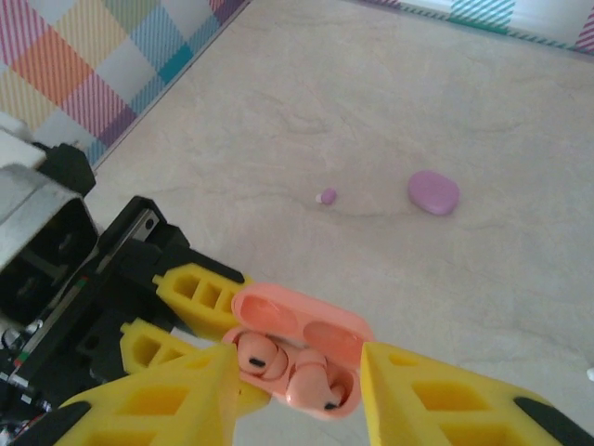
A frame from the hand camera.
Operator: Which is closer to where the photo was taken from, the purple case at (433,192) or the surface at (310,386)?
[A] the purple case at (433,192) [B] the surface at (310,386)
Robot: [B]
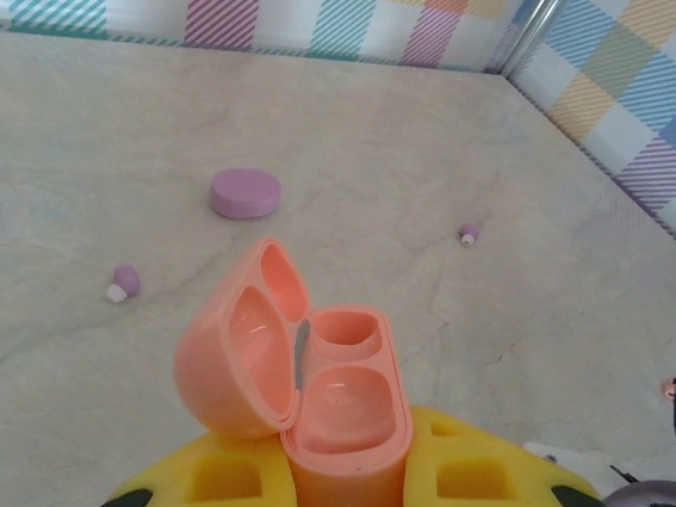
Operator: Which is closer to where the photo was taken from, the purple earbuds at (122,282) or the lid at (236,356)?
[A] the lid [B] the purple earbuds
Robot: [A]
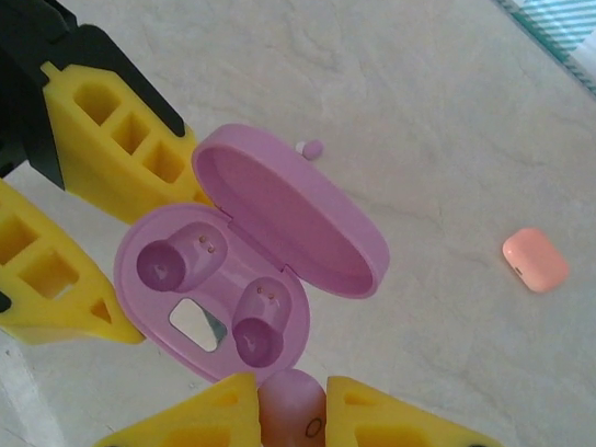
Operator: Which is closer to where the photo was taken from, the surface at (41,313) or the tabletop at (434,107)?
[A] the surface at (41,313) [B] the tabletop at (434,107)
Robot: [A]
